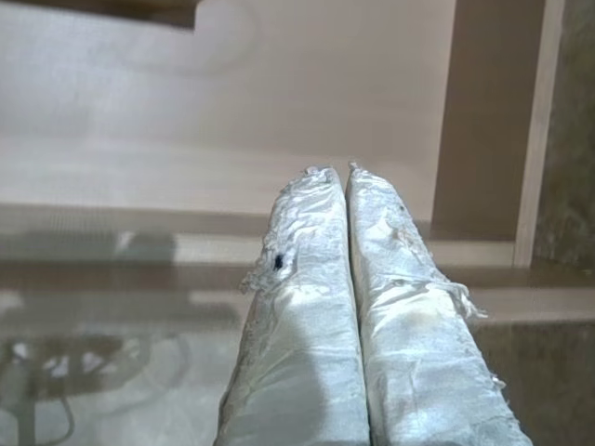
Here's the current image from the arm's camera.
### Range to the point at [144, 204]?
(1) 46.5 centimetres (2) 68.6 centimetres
1

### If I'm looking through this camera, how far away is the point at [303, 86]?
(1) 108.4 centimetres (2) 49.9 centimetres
2

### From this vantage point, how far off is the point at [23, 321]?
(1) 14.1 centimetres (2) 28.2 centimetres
2

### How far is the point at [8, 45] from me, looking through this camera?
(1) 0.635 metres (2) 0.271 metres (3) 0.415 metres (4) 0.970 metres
3

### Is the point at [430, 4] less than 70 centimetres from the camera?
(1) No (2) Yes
2

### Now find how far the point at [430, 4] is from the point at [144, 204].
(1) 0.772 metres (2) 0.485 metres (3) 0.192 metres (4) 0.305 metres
4

